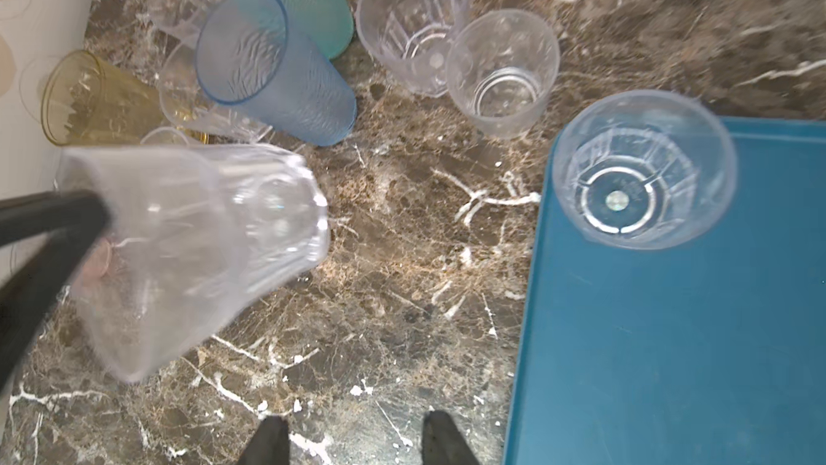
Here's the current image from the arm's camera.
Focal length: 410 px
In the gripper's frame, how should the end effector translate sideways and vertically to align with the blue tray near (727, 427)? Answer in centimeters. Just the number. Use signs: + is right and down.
[23.5, 14.8]

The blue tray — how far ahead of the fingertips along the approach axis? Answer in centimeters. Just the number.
11.4

